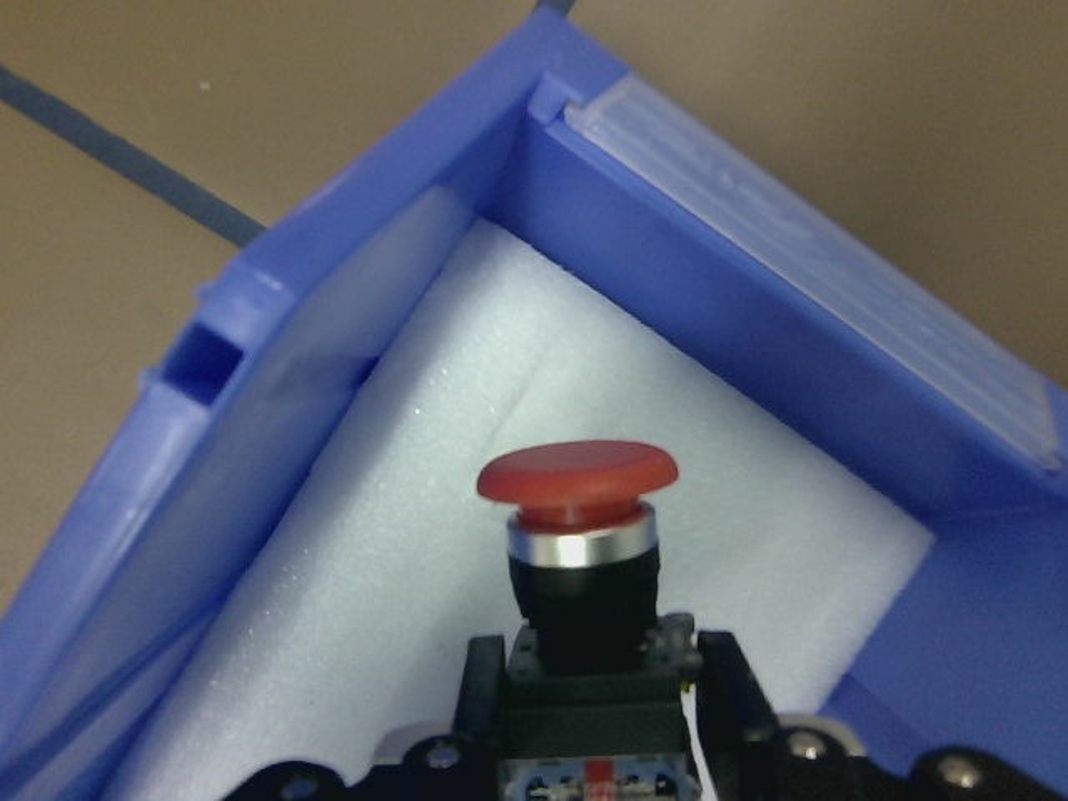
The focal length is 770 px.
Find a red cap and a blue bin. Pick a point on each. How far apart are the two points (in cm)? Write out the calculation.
Red cap: at (584, 484), depth ≈ 14.4 cm
Blue bin: at (551, 142), depth ≈ 18.8 cm
Offset in the image plane ≈ 7.9 cm
Depth offset = 18.8 - 14.4 = 4.4 cm
Straight-line distance = √(offset in the image plane² + depth offset²) = √(7.9² + 4.4²) = 9.0 cm
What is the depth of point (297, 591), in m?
0.227
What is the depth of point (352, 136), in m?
0.244
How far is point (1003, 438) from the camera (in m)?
0.202
